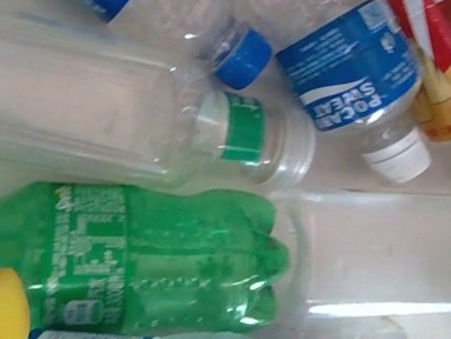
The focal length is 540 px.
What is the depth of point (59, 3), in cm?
26.2
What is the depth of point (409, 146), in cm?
26.9
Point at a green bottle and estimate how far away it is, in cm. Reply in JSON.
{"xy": [113, 259], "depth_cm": 19.7}
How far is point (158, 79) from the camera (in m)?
0.224
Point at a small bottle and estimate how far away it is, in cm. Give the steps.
Location: (73, 102)
Edges: (111, 181), (138, 46)
Size in pixels = √((138 − 111)² + (181 − 46)²) = 138 px
Real size ≈ 5.6 cm
Depth = focal length × real size ÷ size in pixels = 540 × 5.6 ÷ 138 = 21.9 cm
